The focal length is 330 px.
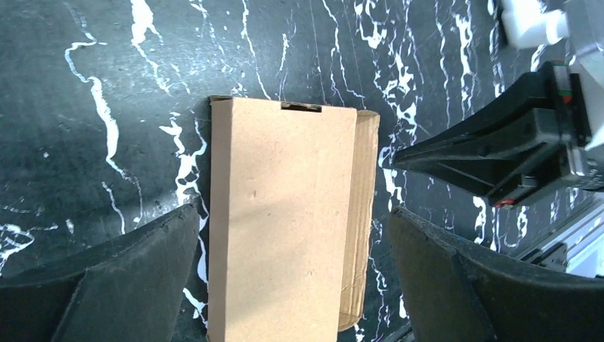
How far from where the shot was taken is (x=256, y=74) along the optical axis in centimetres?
24.1

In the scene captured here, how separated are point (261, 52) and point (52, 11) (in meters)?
0.13

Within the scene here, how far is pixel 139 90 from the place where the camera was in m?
0.20

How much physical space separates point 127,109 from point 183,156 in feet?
0.15

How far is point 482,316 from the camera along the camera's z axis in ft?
0.24

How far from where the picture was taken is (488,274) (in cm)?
7.3

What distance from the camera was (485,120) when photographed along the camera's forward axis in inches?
9.16

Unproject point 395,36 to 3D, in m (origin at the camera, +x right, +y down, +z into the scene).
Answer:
(0.087, -0.126, 0.304)

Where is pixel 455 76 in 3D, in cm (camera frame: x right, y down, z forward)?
(16.9, -10.3, 35.7)

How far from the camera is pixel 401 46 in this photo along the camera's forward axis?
0.31 metres

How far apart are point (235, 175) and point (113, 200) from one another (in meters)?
0.09

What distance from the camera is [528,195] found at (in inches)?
9.32

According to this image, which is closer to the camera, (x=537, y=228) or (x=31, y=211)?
(x=31, y=211)

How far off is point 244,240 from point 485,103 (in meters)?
0.34

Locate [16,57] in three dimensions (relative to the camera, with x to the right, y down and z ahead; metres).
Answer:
(-0.154, -0.061, 0.171)

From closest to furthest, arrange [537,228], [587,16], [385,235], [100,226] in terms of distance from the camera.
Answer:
[587,16], [100,226], [385,235], [537,228]

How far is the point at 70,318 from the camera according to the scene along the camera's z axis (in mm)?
64

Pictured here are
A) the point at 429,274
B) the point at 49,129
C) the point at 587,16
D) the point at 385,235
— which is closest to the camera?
the point at 429,274

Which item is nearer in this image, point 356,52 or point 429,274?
point 429,274

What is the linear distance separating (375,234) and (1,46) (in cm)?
31.2

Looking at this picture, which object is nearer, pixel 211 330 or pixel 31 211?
pixel 31 211

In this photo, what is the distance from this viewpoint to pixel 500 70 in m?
0.40

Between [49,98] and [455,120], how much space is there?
14.53 inches
